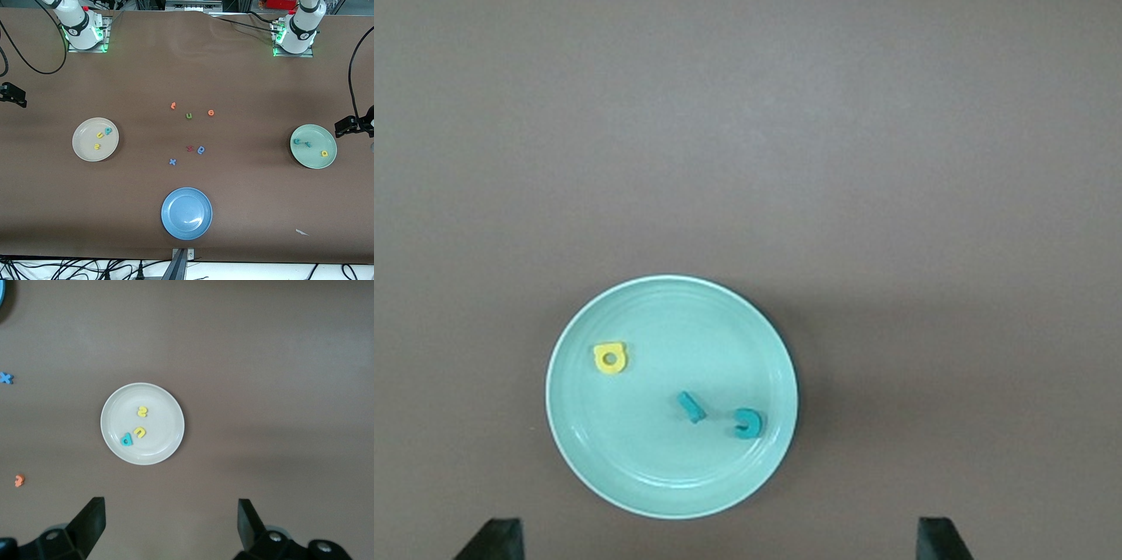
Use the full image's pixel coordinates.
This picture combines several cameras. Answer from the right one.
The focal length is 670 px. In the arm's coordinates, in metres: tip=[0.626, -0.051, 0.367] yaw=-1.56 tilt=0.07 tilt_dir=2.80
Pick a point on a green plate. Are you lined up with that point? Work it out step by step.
Green plate: at (672, 462)
Spot straight below the gripper: (764, 286)
Offset right in the picture ≈ -0.078 m
Offset up in the picture ≈ -0.144 m
Picture right, in the arm's axes = (cos(yaw), sin(yaw)) = (cos(-1.56), sin(-1.56)) = (0.011, -1.000)
Picture up, in the arm's axes = (-sin(yaw), cos(yaw)) = (1.000, 0.011)
Move = offset right × picture right + offset up × picture up = -0.078 × (0.011, -1.000) + (-0.144) × (1.000, 0.011) = (-0.145, 0.076) m
Target = tip + move = (0.626, -0.051) + (-0.145, 0.076) = (0.481, 0.025) m
Length of the move = √((-0.145)² + 0.076²) = 0.164 m
Lined up (within 0.02 m)? 0.164 ≥ 0.02, so no
